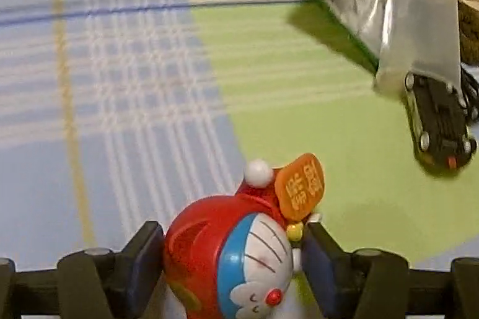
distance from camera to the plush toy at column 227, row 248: 0.13m
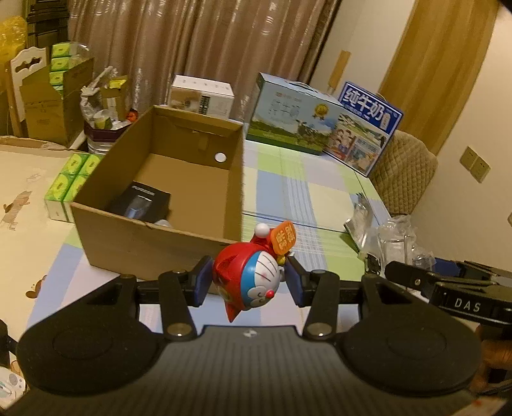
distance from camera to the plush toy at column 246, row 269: 0.13m
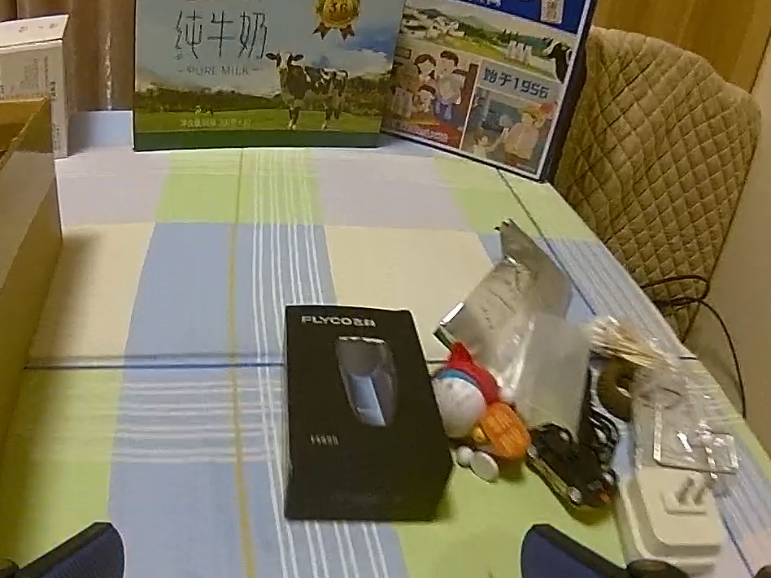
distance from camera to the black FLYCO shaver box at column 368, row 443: 0.29m
